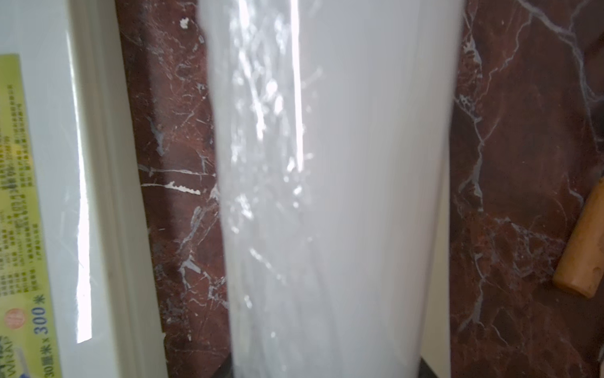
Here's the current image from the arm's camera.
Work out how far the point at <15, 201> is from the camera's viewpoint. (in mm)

About 124 mm.

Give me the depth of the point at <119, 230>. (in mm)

About 138 mm.

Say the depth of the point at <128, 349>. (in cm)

About 12.7 cm.

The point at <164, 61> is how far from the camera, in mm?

About 170 mm.

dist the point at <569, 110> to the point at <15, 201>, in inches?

About 13.4 in.

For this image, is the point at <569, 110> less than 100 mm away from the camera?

No.

